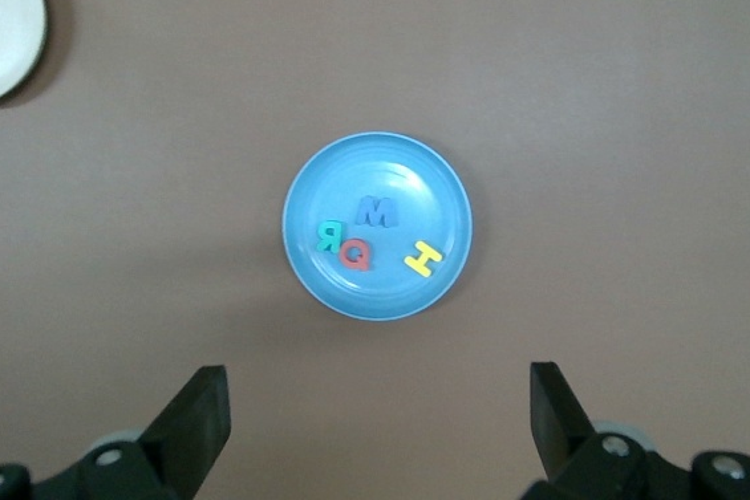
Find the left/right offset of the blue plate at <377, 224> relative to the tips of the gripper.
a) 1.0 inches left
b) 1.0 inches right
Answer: a
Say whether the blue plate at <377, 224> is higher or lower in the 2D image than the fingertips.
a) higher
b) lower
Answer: a
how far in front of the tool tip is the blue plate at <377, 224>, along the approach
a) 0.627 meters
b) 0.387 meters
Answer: b
